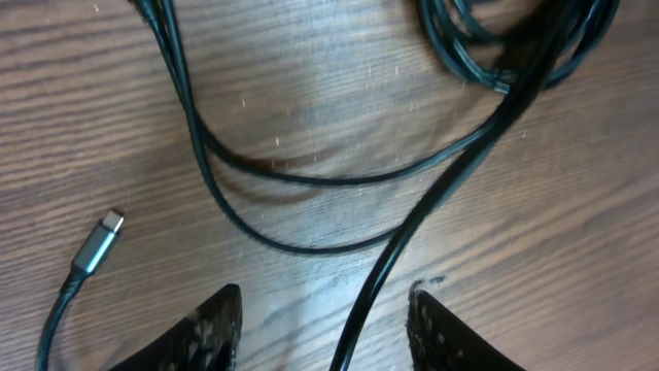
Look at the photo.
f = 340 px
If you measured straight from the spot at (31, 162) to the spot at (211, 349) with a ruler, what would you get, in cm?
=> about 13.5 cm
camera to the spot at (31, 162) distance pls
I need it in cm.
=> about 14.3 cm
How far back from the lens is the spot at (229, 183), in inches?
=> about 6.3 in
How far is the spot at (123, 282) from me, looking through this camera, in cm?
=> about 16.6 cm
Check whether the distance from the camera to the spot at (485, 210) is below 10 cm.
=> nope
